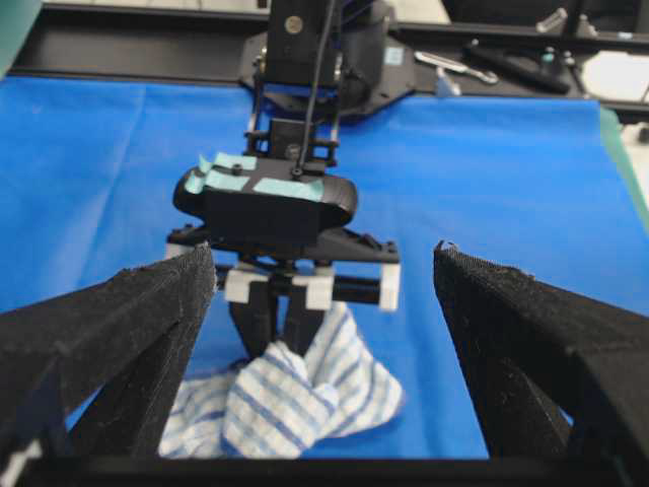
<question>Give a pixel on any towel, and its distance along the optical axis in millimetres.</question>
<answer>[294, 401], 387mm</answer>
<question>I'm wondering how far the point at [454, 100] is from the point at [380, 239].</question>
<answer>around 249mm</answer>
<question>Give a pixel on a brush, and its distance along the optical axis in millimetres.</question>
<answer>not in frame</answer>
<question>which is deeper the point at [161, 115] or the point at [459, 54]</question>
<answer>the point at [459, 54]</answer>
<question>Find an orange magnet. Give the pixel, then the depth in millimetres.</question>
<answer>not in this picture</answer>
